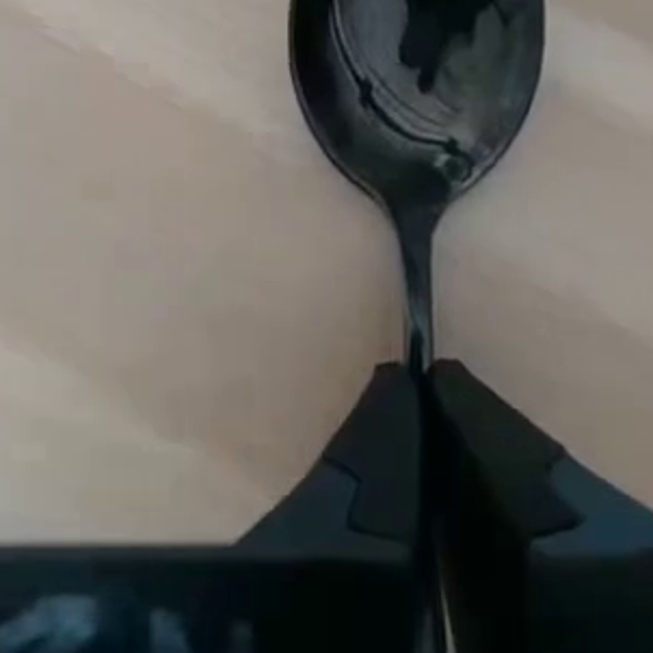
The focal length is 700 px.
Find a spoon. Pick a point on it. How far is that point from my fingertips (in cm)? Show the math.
Where the fingertips would meet: pixel (423, 401), depth ≈ 10.9 cm
Spoon: pixel (416, 5), depth ≈ 10.5 cm
Forward = object depth - fingertip depth = 10.5 - 10.9 = -0.4 cm
Right of the fingertips ≈ -0.1 cm
Down from the fingertips ≈ -6.0 cm
Distance = √(forward² + right² + down²) = √((-0.4)² + (-0.1)² + (-6.0)²) = 6.0 cm
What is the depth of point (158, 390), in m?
0.11
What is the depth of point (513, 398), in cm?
11.1
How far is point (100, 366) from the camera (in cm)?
11.2
